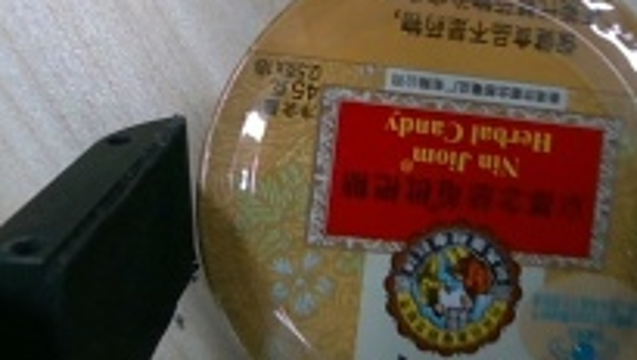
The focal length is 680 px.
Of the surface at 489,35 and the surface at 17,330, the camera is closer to the surface at 17,330.
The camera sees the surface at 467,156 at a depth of 89 mm.
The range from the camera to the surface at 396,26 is 87 mm.
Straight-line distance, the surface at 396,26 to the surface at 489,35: 13 mm.
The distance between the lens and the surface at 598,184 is 89 mm.
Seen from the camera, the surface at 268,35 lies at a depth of 88 mm.
